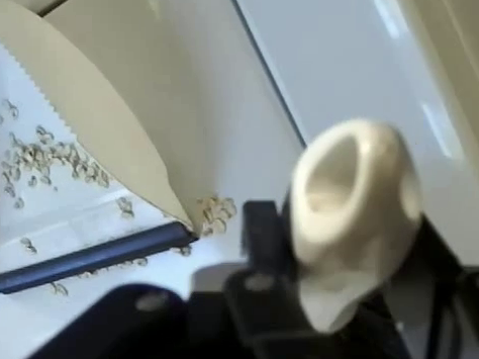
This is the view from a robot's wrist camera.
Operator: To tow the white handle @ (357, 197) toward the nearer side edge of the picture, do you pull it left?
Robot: no
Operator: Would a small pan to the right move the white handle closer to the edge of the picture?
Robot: no
